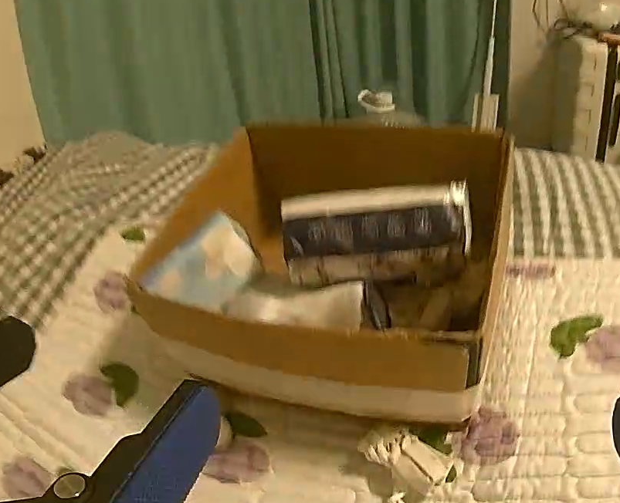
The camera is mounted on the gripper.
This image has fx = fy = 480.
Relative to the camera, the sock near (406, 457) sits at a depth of 25 cm.
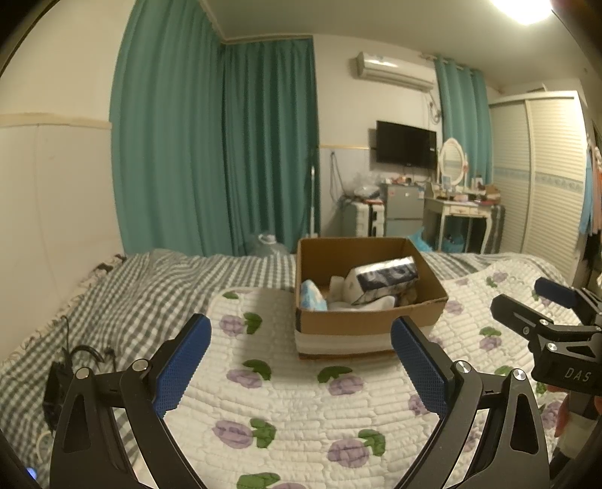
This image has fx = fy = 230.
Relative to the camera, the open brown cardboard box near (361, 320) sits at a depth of 27 cm.
